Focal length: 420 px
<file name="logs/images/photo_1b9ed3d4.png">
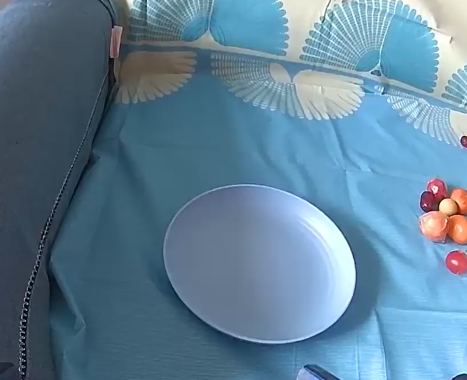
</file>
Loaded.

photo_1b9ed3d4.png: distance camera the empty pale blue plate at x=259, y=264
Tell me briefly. About 44.0 centimeters.
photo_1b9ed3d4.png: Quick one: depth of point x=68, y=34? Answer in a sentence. The depth is 52.5 centimeters.
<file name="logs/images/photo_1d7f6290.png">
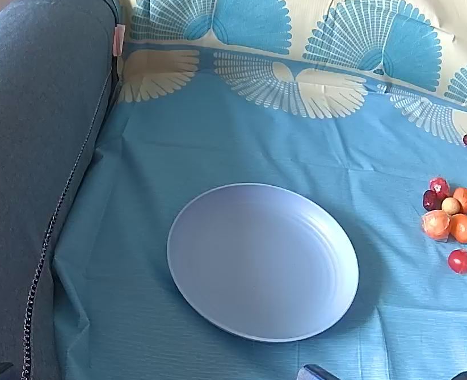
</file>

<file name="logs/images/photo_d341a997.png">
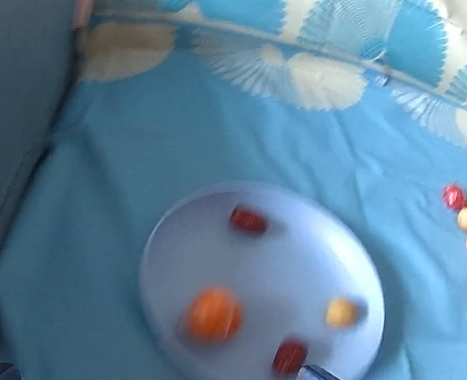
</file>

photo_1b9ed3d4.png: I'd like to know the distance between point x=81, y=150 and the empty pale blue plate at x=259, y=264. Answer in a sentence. It's about 26.1 centimeters.
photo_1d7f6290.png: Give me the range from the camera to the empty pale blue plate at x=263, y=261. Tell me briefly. 44.2 centimeters from the camera.
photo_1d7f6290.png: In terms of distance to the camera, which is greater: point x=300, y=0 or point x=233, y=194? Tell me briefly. Farther: point x=300, y=0
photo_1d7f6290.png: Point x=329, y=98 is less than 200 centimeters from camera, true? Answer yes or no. Yes.
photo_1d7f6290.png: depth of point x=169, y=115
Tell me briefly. Looks like 62.6 centimeters.
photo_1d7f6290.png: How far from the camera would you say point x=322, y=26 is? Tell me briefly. Maybe 69.2 centimeters.
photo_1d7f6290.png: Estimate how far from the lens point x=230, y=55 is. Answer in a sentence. It's 72.0 centimeters away.
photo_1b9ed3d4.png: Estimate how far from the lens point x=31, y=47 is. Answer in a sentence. Point x=31, y=47 sits about 45.5 centimeters away.
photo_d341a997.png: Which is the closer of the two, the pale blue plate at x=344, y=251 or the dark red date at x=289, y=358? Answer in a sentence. The dark red date is closer to the camera.
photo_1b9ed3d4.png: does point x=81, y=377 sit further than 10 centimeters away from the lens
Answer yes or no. Yes.
